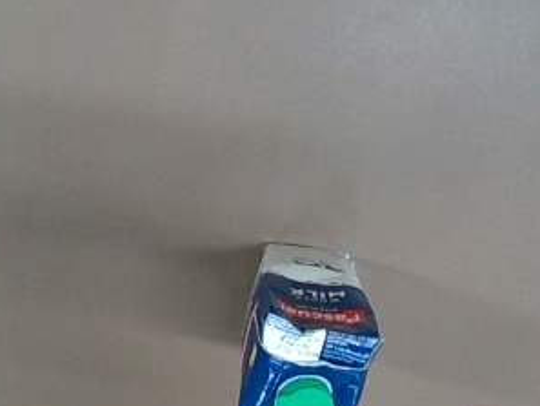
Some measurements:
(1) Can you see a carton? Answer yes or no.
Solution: Yes
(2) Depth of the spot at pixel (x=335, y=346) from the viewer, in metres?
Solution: Close to 0.394 m.
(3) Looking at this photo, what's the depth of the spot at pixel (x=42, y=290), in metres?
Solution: Its depth is about 0.612 m.
